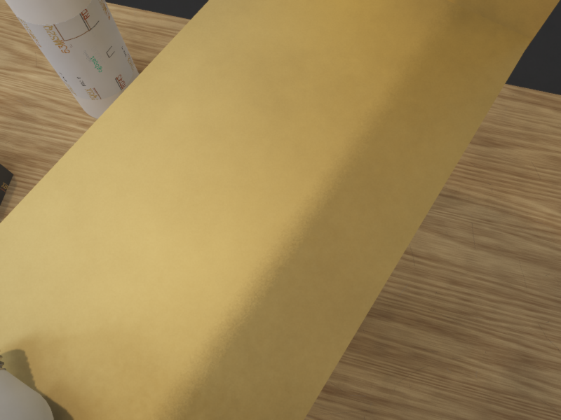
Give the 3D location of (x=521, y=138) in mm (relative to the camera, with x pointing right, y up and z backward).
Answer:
(269, 79, -525)

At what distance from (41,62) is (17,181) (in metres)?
0.159

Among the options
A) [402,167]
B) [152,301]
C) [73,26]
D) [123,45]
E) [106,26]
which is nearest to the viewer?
[152,301]

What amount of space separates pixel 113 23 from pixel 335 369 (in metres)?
0.395

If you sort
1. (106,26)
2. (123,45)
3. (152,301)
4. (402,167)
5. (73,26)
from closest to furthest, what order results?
1. (152,301)
2. (402,167)
3. (73,26)
4. (106,26)
5. (123,45)

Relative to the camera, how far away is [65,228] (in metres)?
0.216

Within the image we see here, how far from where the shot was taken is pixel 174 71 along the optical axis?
0.811 feet

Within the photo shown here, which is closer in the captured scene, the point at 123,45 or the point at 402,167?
the point at 402,167

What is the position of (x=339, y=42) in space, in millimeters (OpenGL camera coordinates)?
(31, 90, -253)

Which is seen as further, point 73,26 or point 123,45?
point 123,45

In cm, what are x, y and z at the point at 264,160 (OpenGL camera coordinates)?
(-0.8, 2.4, -22.7)

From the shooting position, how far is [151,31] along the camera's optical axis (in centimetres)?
58.7

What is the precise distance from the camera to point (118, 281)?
20.7 centimetres

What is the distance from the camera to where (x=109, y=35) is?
45.0 cm

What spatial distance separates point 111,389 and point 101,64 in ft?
1.193

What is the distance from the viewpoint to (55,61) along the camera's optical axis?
0.450 meters

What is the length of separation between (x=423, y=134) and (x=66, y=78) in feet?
1.272

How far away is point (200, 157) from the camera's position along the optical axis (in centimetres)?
22.8

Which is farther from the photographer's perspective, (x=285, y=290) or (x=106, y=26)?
(x=106, y=26)

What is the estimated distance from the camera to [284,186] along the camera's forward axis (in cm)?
22.2

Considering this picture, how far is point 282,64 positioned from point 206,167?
2.79 inches

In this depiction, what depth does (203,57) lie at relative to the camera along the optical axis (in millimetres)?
250

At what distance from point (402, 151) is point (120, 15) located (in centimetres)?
50.2
